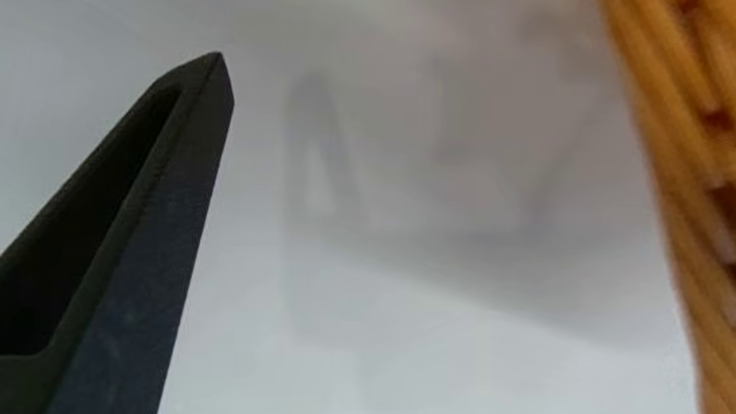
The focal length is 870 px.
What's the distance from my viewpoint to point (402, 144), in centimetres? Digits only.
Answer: 19.0
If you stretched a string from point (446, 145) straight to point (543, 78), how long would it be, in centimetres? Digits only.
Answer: 2.7
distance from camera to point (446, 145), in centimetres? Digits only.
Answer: 19.3
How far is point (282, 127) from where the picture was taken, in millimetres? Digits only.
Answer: 181
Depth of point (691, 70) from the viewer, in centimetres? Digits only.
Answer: 9.2
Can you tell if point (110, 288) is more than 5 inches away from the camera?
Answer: no
